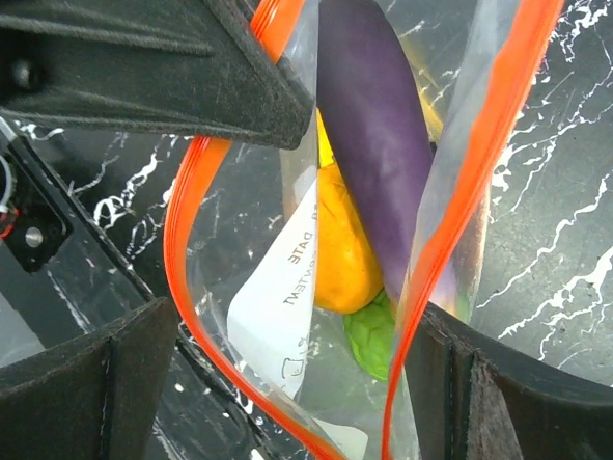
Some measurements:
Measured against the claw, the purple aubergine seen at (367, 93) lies right.
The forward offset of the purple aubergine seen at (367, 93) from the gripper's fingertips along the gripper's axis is 0.103 m.
